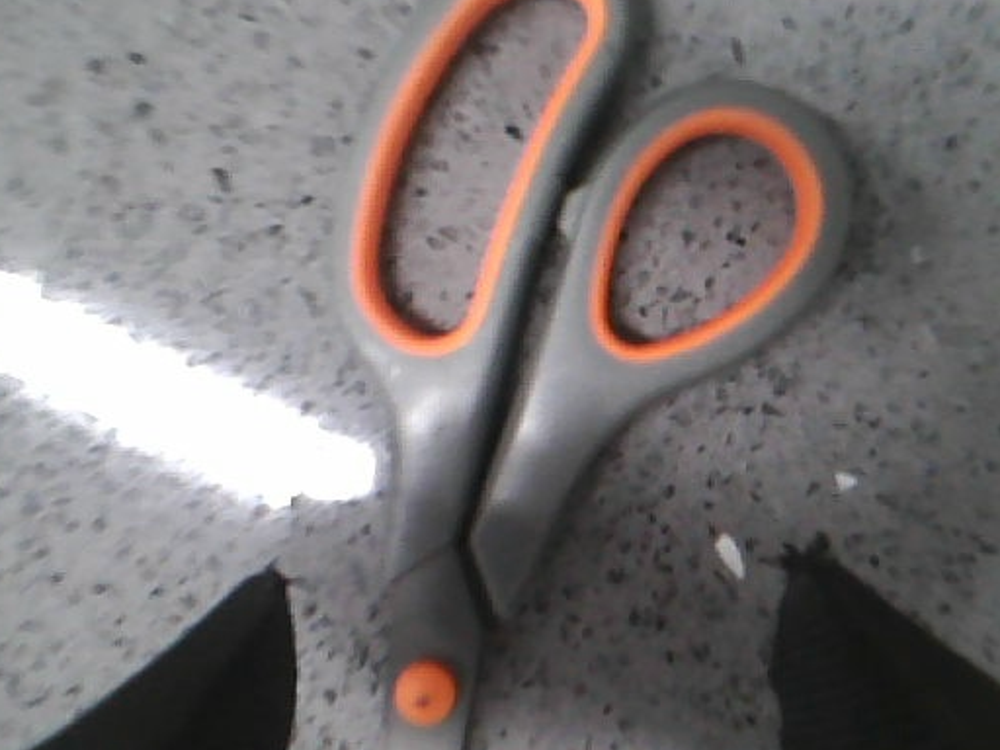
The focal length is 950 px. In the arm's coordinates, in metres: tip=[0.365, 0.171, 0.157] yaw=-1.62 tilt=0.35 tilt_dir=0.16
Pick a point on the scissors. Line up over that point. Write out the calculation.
Scissors: at (493, 454)
Going straight down, the gripper lands at: (564, 560)
Offset right in the picture ≈ -0.010 m
Offset up in the picture ≈ 0.020 m
Picture right, in the arm's axes = (cos(yaw), sin(yaw)) = (cos(-1.62), sin(-1.62)) = (-0.049, -0.999)
Picture up, in the arm's axes = (-sin(yaw), cos(yaw)) = (0.999, -0.049)
Move = offset right · picture right + offset up · picture up = -0.010 · (-0.049, -0.999) + 0.020 · (0.999, -0.049) = (0.020, 0.009) m
Goal = tip + move = (0.365, 0.171) + (0.020, 0.009) = (0.385, 0.180) m
Length of the move = √(0.020² + 0.009²) = 0.022 m
Lined up before moving (within 0.02 m)? 0.022 ≥ 0.02, so no
